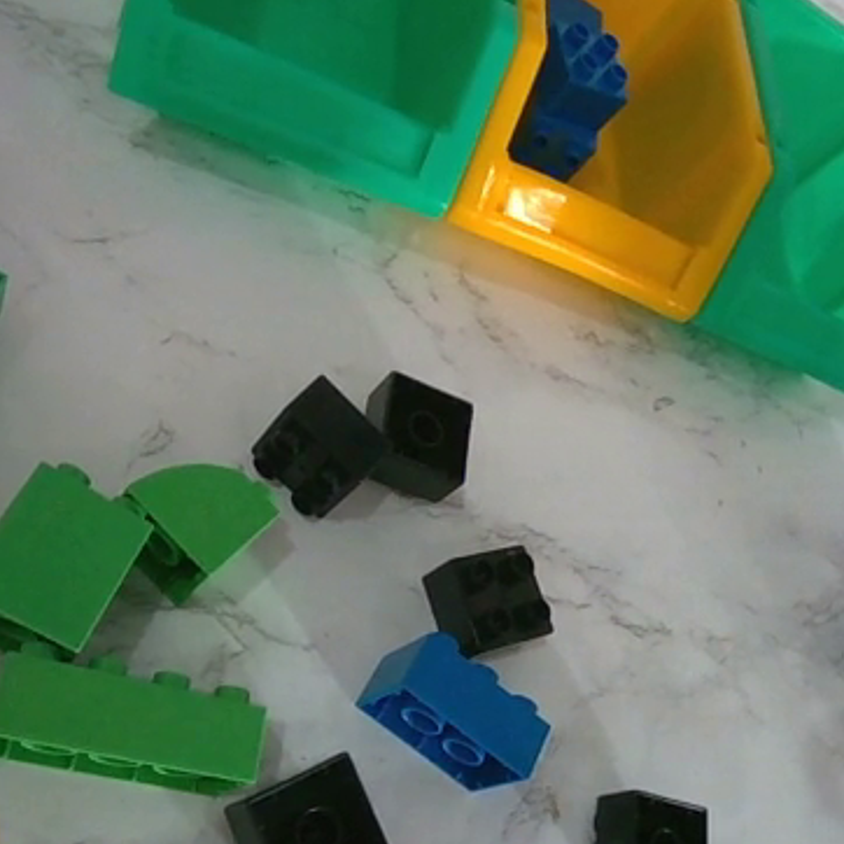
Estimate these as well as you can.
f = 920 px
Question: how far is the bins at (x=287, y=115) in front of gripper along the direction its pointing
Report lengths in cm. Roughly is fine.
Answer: 26 cm.

